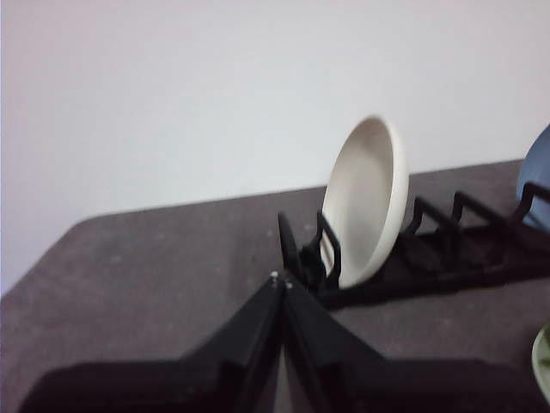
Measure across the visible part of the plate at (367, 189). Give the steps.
Actual size: about 17.9 cm
Opposite edges: (346, 287), (383, 120)
Size in pixels = sqrt((383 - 346)^2 + (287 - 120)^2) = 171 px
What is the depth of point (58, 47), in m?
0.682
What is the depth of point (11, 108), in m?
0.706
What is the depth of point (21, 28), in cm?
66.4
